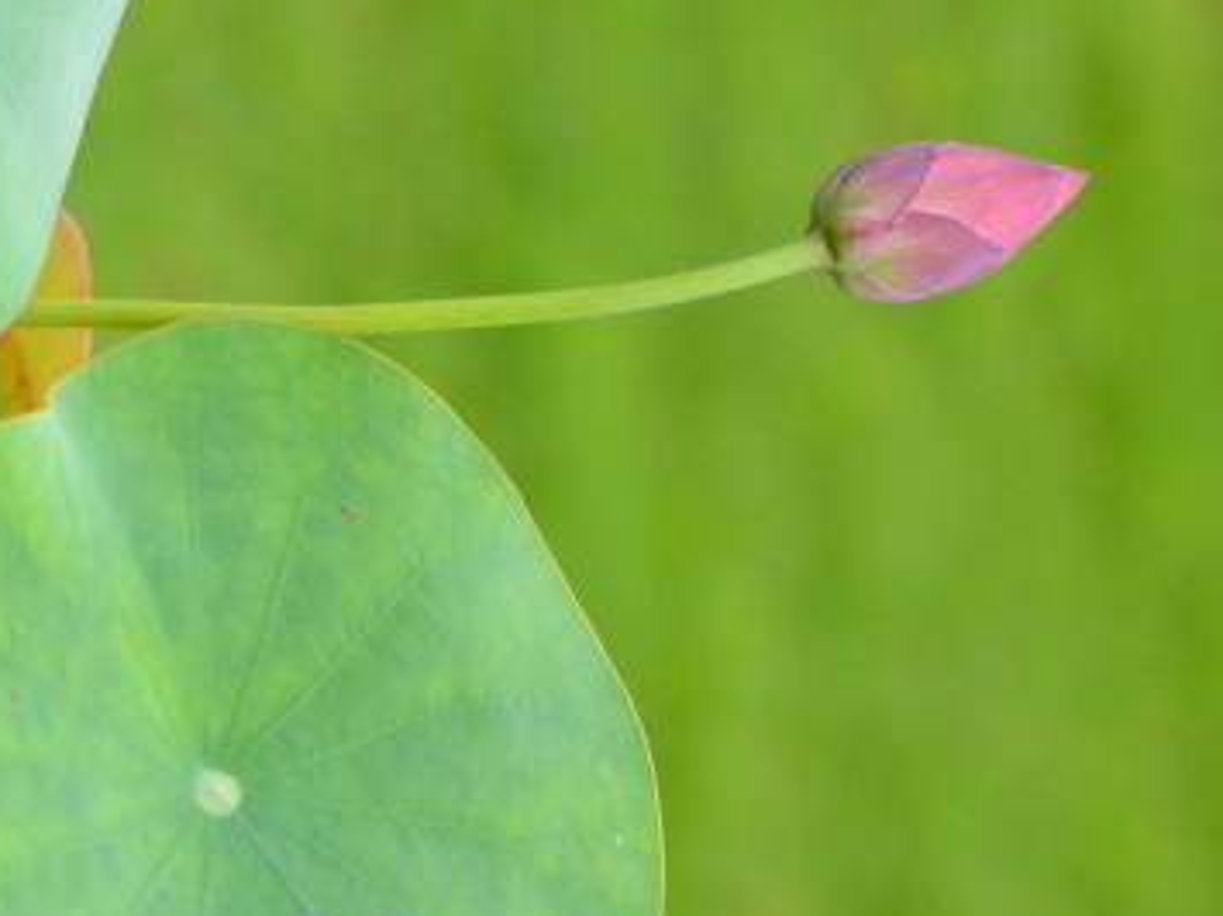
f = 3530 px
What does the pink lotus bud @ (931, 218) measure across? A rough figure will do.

2 cm

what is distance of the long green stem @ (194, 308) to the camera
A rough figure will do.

49 cm

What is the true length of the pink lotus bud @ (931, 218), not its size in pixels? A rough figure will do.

4 cm

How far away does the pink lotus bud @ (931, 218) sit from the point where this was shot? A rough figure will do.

50 cm

